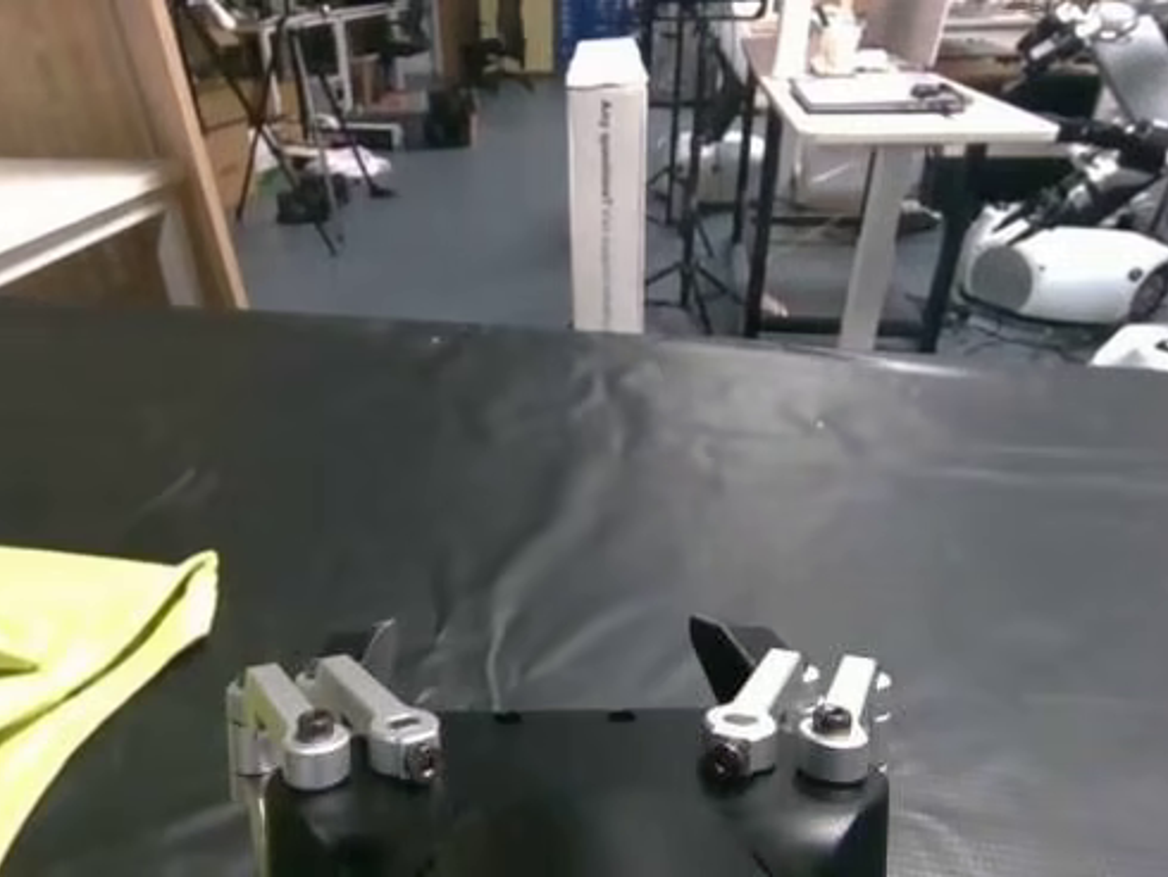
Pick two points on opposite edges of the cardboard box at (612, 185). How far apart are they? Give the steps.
Actual span ≈ 10.9 cm
Edge pixels: (570, 185), (644, 185)
Span in the image = 644 − 570 = 74 px
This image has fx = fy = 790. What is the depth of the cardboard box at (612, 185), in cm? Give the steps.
Depth = focal length × actual span ÷ span in the image = 790 × 10.9 ÷ 74 = 116.4 cm
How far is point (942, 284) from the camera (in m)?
2.158
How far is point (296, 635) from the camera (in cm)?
35.8
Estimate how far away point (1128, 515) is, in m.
0.399
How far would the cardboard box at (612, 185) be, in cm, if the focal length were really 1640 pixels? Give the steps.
Depth = focal length × actual span ÷ span in the image = 1640 × 10.9 ÷ 74 = 241.6 cm
